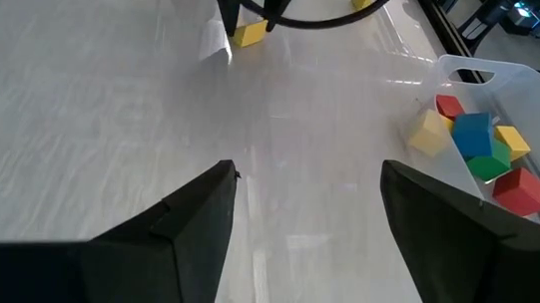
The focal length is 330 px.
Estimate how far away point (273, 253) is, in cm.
23.9
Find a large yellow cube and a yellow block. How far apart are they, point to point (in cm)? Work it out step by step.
Large yellow cube: pixel (428, 140), depth ≈ 31.8 cm
Yellow block: pixel (506, 133), depth ≈ 34.0 cm
Difference in the image plane ≈ 9.4 cm
Depth difference = 34.0 - 31.8 = 2.2 cm
Total distance = √(difference in the image plane² + depth difference²) = √(9.4² + 2.2²) = 9.7 cm
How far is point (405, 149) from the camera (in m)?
0.34
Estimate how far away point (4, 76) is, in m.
0.26
